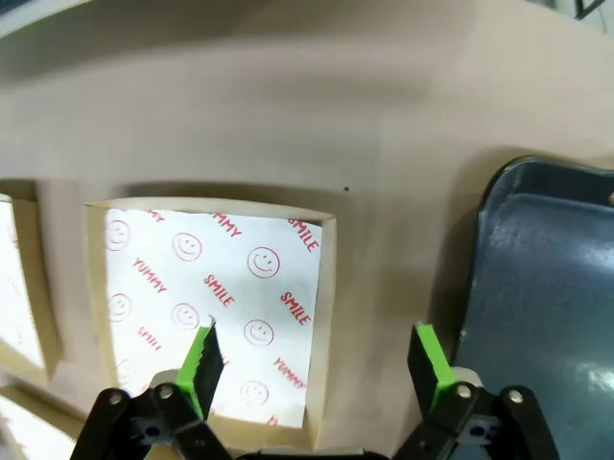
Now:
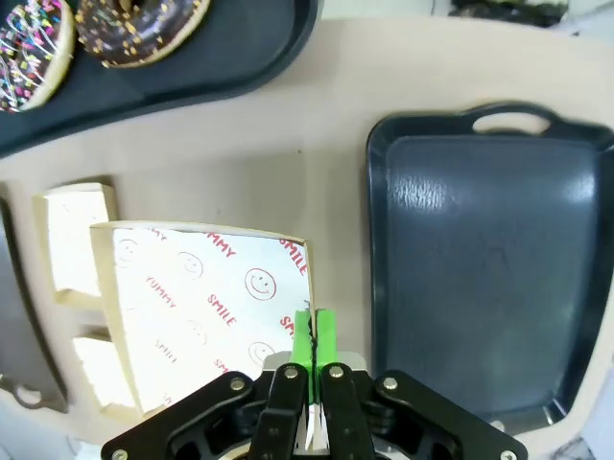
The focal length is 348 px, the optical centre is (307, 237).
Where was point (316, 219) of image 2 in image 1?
[356, 310]
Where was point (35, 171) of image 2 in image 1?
out of view
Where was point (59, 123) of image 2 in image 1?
out of view
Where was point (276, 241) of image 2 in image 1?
moved
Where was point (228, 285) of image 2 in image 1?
moved
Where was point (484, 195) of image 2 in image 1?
[597, 292]
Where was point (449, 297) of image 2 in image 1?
hidden
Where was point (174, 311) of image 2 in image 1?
moved
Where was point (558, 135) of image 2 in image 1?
out of view
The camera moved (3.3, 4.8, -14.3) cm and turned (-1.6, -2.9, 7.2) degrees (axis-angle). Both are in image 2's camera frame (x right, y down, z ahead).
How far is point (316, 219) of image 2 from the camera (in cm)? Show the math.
Same point in image 1: (356, 310)
Lens distortion: small
Corrected for the turn = (356, 310) rotated by (1.6, 2.9, -7.2) degrees = (382, 293)
Disparity in y = 293 − 219 = 74 px
Pixels from centre = 293 − 237 = 56 px
Depth = (focal length × move down − pixels from centre × move ahead) ÷ disparity = (348 × 4.8 − 56 × (-14.3)) ÷ 74 = (1670.4 − (-800.8)) ÷ 74 = 2471.2 ÷ 74 = 33.4 cm
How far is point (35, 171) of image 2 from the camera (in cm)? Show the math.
Same point in image 1: out of view, so can't triangulate
Estimated depth ≈ 34.8 cm
